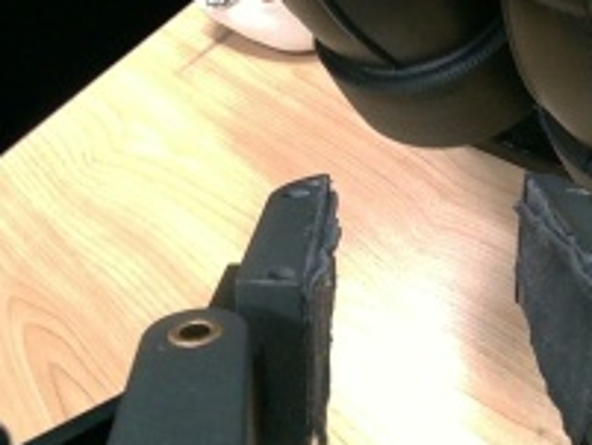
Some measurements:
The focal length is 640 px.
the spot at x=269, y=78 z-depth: 434 mm
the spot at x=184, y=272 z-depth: 357 mm
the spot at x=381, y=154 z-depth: 350 mm
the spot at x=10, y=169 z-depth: 491 mm
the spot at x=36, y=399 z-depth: 346 mm
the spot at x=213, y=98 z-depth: 446 mm
